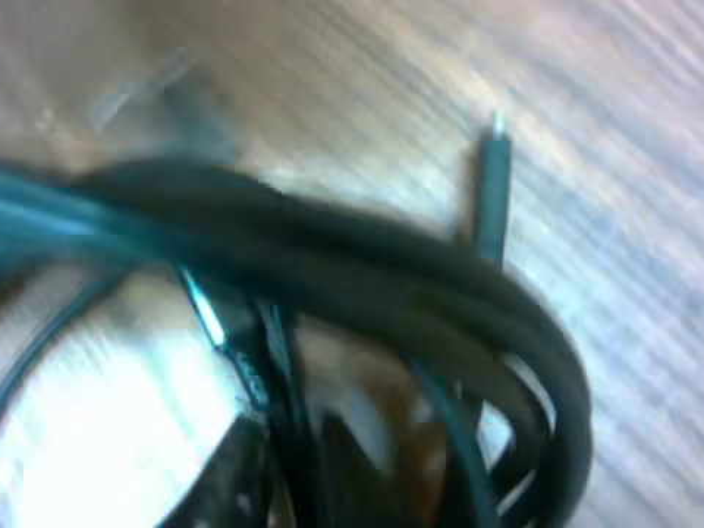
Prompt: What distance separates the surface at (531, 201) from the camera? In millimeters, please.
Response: 108 millimeters

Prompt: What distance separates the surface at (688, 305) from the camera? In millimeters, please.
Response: 106 millimeters

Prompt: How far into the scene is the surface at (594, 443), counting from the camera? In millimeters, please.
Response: 101 millimeters

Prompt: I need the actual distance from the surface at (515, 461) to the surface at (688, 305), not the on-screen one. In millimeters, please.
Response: 49 millimeters

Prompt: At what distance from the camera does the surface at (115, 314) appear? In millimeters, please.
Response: 99 millimeters

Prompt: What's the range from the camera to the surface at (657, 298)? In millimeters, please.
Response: 106 millimeters

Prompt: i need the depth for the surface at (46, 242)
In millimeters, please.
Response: 100 millimeters

